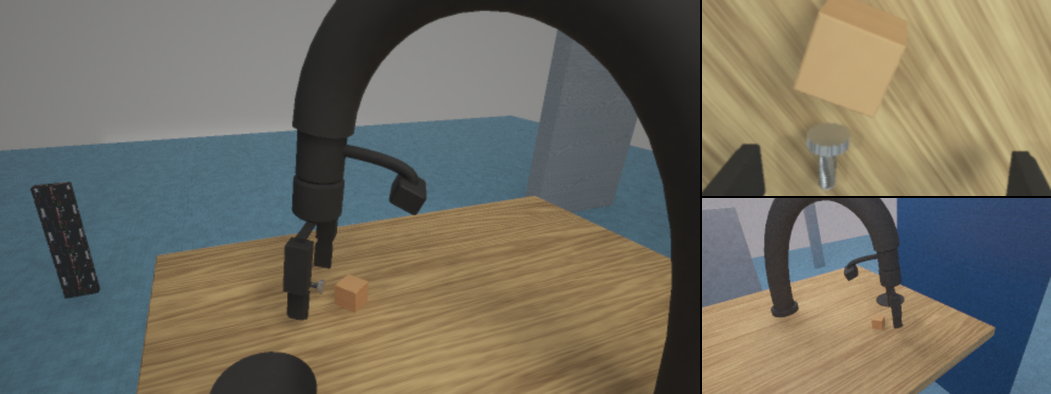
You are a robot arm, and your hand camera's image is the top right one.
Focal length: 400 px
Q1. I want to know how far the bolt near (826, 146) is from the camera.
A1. The bolt near (826, 146) sits about 173 millimetres away.

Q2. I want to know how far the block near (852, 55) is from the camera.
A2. The block near (852, 55) sits about 139 millimetres away.

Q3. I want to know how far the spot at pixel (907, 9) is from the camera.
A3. The spot at pixel (907, 9) sits about 161 millimetres away.

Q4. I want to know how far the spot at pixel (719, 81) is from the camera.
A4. The spot at pixel (719, 81) sits about 184 millimetres away.

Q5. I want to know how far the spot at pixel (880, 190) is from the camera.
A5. The spot at pixel (880, 190) sits about 207 millimetres away.

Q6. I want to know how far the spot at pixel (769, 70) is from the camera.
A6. The spot at pixel (769, 70) sits about 179 millimetres away.

